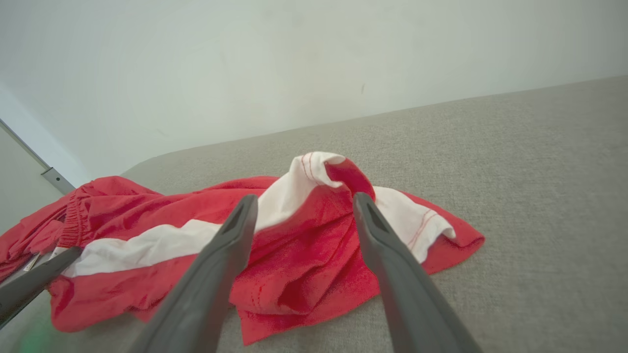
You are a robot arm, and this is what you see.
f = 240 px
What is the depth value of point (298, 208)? 138 mm.
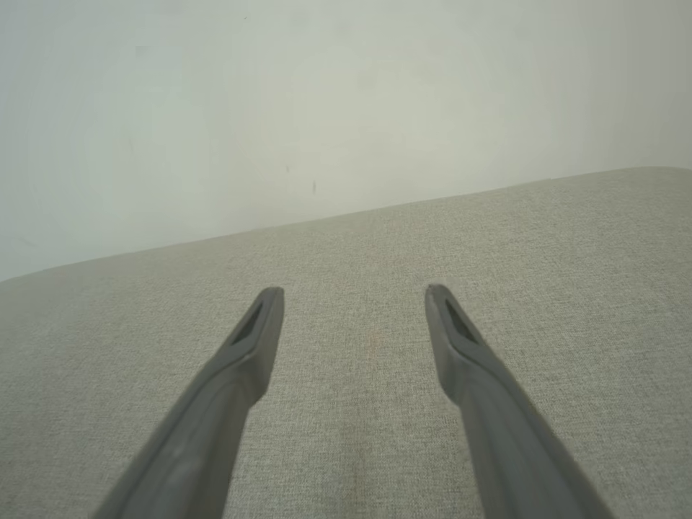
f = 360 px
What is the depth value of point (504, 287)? 251 mm.
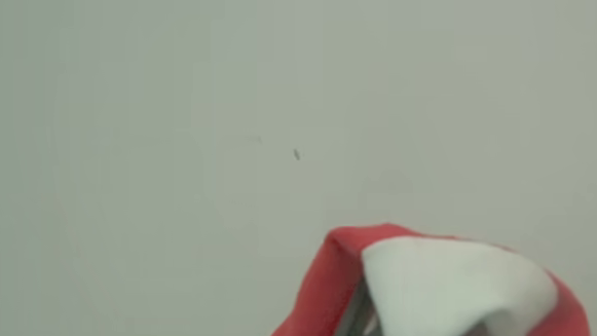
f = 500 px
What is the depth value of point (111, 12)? 444 mm.
